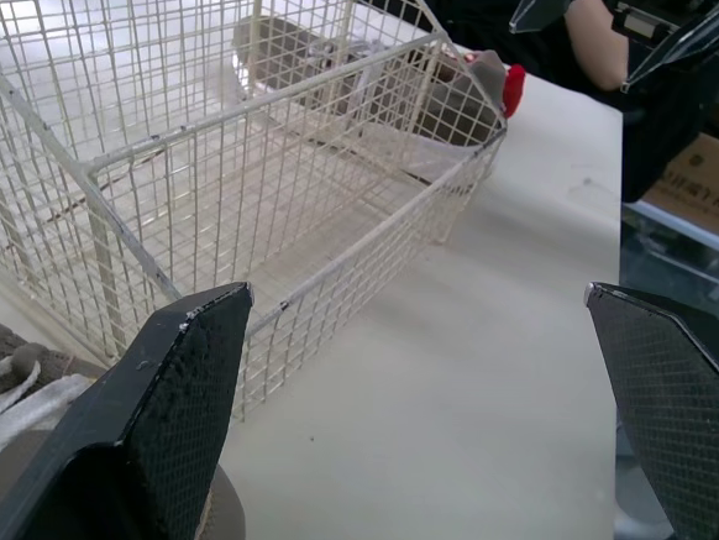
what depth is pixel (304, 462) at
9in

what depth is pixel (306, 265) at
12in

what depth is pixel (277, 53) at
15in

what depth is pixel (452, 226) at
15in

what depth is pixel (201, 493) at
3in

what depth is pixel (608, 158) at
22in

